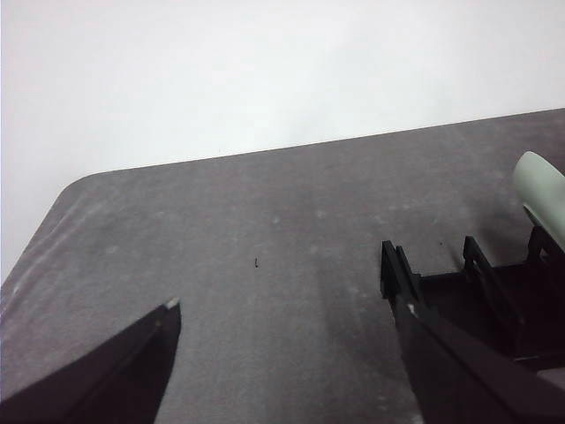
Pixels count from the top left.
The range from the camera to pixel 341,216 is 22.4 inches.
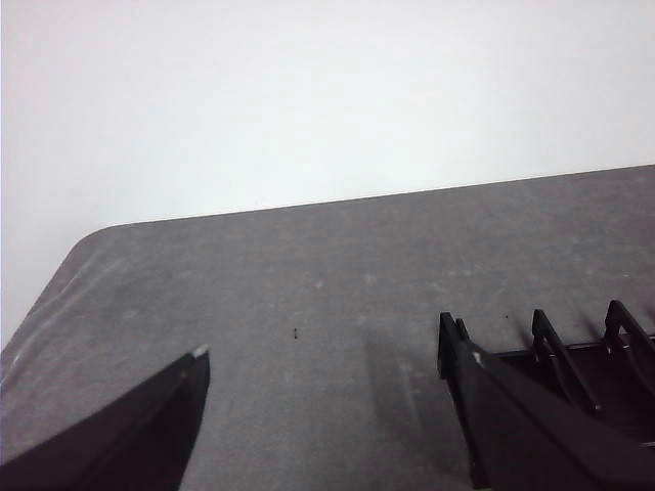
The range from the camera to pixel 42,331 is 22.5 inches.
